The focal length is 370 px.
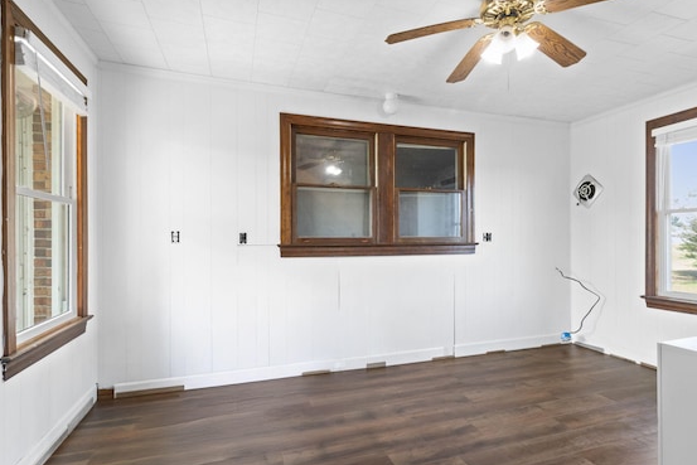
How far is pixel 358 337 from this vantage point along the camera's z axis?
3.61 metres

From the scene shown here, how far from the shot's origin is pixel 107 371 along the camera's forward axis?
300 centimetres

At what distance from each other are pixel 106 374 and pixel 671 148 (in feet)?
17.5

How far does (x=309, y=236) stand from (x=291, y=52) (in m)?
1.54

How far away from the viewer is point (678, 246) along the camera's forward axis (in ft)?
11.1

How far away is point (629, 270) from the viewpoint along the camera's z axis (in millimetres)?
3742

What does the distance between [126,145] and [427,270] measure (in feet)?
9.57

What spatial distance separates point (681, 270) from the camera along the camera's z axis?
338 cm

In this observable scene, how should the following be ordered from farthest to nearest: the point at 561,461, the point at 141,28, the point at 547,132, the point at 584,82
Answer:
the point at 547,132, the point at 584,82, the point at 141,28, the point at 561,461

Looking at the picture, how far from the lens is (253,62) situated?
2987 millimetres

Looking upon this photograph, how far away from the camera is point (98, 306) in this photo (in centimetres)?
299

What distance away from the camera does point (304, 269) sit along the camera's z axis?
3.48 metres

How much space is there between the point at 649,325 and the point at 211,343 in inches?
163

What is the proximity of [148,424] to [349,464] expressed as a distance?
1453 mm

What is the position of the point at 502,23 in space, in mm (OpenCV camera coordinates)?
(845, -1143, 2049)

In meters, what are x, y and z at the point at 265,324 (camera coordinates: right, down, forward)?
(-0.74, 0.82, 3.35)

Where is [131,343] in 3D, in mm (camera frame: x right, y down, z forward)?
(-1729, 892, 3053)

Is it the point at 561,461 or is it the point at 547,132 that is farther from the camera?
the point at 547,132

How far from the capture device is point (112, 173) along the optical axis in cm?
306

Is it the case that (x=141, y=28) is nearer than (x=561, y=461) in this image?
No

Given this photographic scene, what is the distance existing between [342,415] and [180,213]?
6.75ft

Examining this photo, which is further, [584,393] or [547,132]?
[547,132]

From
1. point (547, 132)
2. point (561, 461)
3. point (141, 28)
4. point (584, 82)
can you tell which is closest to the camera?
point (561, 461)
